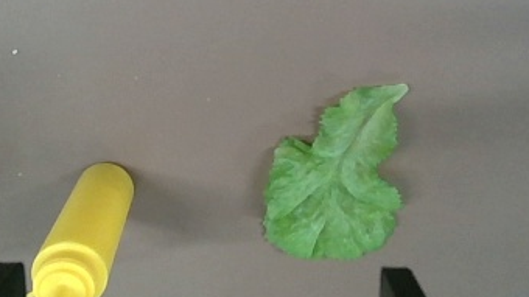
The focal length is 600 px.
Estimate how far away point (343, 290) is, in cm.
52.9
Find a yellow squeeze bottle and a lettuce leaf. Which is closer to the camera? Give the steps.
Yellow squeeze bottle: at (73, 262), depth ≈ 36.1 cm
Lettuce leaf: at (332, 207), depth ≈ 50.1 cm
Compare the depths: 36.1 < 50.1
Closer: yellow squeeze bottle
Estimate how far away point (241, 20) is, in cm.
47.8
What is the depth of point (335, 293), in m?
0.530
